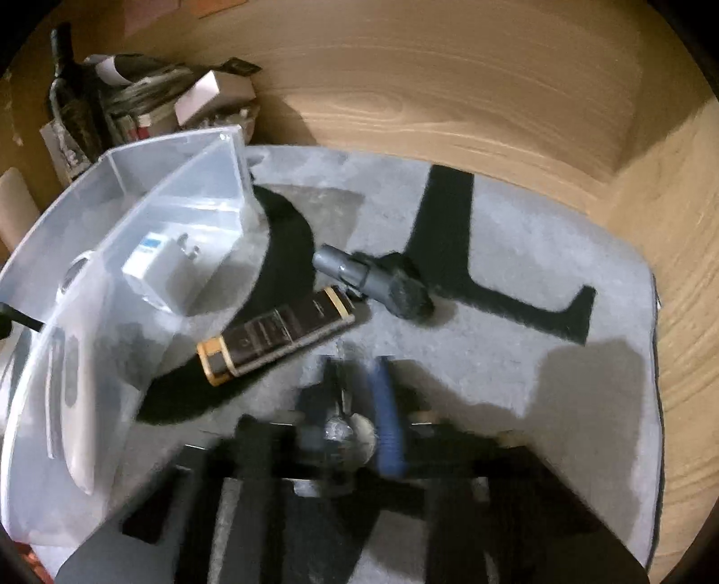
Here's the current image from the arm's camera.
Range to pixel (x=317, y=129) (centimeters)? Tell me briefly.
In camera coordinates, pixel (x=317, y=129) has a depth of 28.8 centimeters.
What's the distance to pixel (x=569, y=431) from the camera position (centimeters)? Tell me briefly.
The estimated depth of pixel (x=569, y=431) from the camera is 9.9 centimeters.
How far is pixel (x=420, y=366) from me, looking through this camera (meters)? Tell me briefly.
Looking through the camera, pixel (x=420, y=366) is about 0.127 meters away.
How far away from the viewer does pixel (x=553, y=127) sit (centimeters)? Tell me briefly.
Measured from the camera, pixel (x=553, y=127) is 18.9 centimeters away.
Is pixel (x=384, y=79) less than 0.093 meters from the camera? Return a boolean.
false
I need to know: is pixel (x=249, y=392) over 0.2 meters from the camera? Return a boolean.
false
